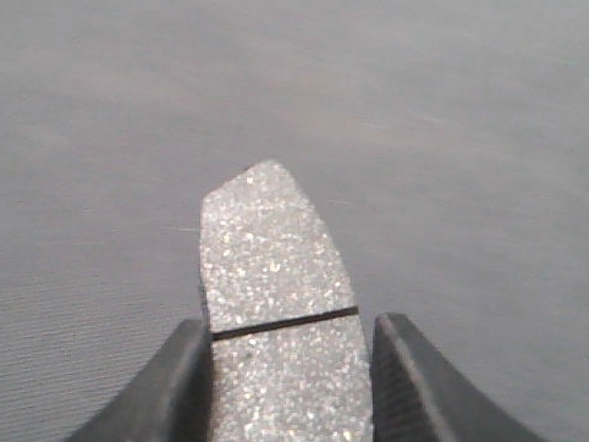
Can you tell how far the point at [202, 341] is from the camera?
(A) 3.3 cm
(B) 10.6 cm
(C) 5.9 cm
(B) 10.6 cm
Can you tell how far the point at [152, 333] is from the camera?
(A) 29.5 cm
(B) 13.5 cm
(A) 29.5 cm
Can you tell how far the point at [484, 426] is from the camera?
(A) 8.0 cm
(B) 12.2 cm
(A) 8.0 cm
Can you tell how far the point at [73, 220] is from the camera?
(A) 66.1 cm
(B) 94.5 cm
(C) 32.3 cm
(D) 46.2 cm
(C) 32.3 cm
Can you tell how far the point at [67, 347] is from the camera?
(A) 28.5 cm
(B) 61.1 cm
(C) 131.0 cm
(A) 28.5 cm
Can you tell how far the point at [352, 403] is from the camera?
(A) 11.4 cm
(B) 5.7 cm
(A) 11.4 cm
